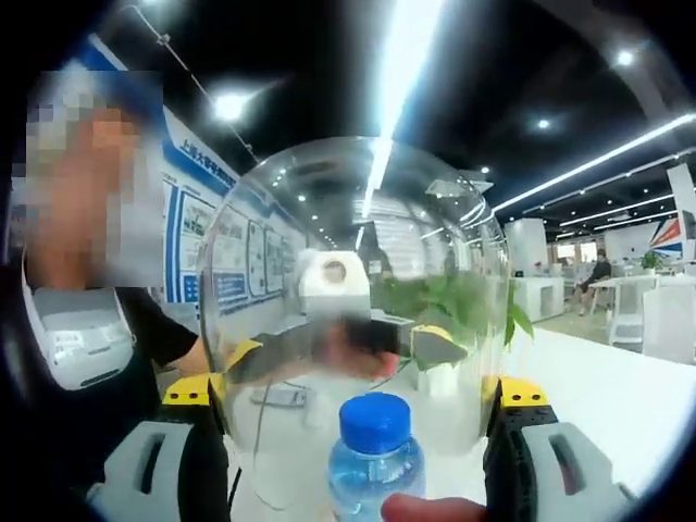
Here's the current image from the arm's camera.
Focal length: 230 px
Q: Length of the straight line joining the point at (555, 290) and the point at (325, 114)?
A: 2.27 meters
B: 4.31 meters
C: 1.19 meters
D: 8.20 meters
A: B
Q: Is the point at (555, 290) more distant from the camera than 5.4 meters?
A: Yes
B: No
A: B
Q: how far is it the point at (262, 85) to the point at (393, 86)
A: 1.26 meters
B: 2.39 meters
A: A
